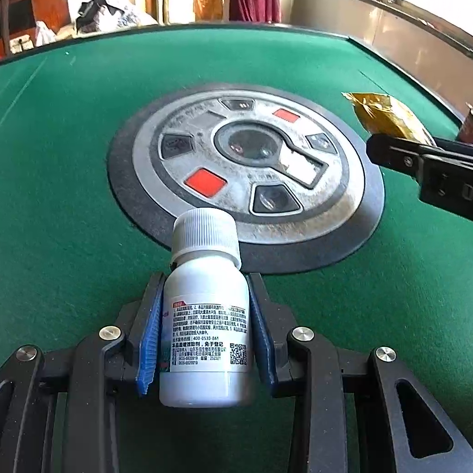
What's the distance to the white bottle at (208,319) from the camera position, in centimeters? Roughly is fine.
The camera is 9 cm from the white bottle at (208,319).
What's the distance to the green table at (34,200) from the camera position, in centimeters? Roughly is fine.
The camera is 18 cm from the green table at (34,200).
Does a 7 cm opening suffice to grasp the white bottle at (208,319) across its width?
yes
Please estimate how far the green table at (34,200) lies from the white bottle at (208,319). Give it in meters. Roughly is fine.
About 0.17 m apart.
